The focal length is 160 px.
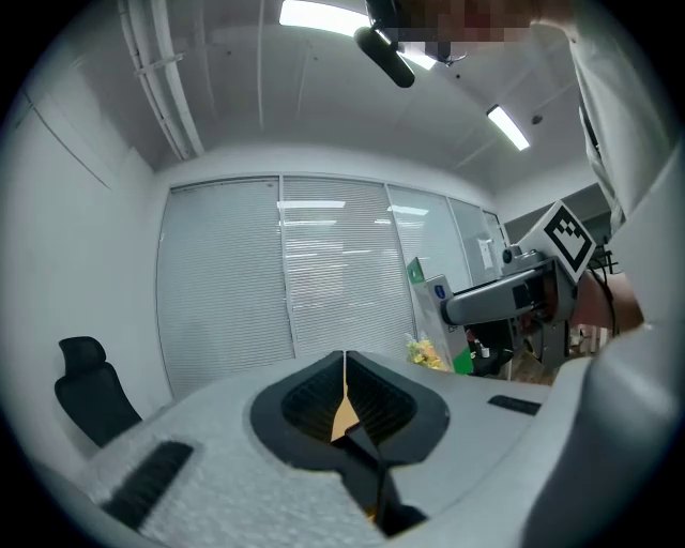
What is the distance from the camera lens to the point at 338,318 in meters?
1.218

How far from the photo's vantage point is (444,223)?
5.902 ft

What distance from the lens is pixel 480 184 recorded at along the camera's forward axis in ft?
7.899

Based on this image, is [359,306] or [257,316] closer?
[257,316]

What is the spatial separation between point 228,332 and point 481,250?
3.183m

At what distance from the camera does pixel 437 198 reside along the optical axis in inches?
72.32

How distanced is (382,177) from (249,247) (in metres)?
1.504

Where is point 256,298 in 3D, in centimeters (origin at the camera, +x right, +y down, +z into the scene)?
(-61.1, 16.7, 105.9)

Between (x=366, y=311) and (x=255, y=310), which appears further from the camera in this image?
(x=366, y=311)

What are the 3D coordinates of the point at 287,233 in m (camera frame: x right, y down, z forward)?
(-0.427, -0.316, 1.191)

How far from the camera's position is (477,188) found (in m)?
2.331

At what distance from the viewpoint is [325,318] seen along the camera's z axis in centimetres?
118.8

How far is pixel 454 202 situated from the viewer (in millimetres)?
1952

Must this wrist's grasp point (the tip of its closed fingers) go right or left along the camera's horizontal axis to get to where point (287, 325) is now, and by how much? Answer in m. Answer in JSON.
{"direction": "left", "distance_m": 0.405}

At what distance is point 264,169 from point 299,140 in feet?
1.716

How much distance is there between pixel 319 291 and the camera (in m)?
1.203

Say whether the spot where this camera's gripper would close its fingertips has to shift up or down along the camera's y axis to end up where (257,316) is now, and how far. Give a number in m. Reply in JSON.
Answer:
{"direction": "down", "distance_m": 0.241}

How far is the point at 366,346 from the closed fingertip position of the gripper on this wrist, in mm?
1274

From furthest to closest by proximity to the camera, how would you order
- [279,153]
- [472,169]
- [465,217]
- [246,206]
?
1. [472,169]
2. [465,217]
3. [279,153]
4. [246,206]

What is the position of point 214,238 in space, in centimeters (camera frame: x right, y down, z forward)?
(-96.0, -27.4, 101.1)

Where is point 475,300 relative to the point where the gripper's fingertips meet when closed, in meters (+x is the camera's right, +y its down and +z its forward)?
(0.102, -0.032, 0.000)

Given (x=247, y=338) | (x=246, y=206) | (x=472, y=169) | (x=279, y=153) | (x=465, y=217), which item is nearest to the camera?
(x=247, y=338)

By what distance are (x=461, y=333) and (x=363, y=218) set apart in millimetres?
1413

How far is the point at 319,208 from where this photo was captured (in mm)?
1304

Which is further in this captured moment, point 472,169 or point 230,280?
point 472,169

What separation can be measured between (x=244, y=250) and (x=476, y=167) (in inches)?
163.63

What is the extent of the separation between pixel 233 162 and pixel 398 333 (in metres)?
2.150
